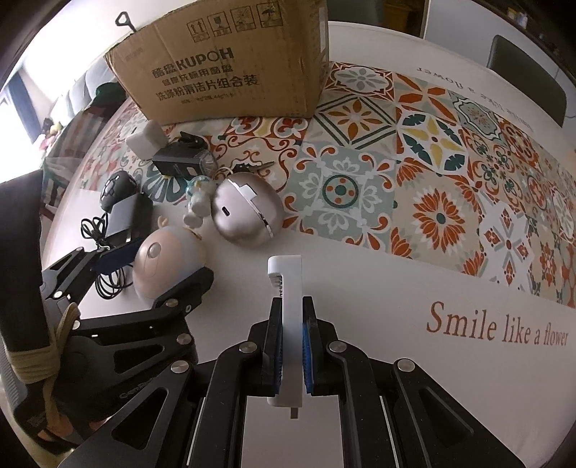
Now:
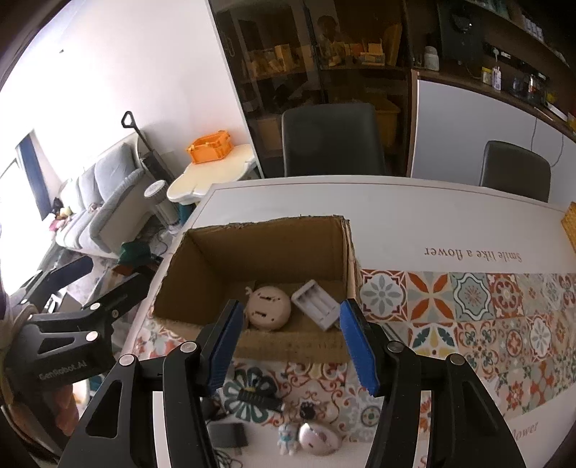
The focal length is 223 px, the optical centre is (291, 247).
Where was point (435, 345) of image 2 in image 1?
[435, 133]
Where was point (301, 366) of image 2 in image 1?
[245, 125]
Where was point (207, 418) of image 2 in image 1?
[115, 199]
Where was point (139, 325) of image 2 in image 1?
[95, 147]
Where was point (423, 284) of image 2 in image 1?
[414, 85]
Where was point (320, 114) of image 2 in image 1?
out of view
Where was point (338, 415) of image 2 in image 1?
[285, 182]
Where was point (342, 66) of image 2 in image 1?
out of view
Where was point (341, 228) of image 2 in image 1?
out of view
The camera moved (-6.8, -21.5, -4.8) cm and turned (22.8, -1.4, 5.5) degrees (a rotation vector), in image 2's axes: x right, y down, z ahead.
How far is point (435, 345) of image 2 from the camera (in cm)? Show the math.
Same point in image 1: (435, 133)
Lens distortion: too large to triangulate
Estimated depth ≈ 27.0 cm
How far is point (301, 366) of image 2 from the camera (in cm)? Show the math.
Same point in image 1: (245, 125)
Lens distortion: too large to triangulate
Estimated depth ≈ 30.3 cm
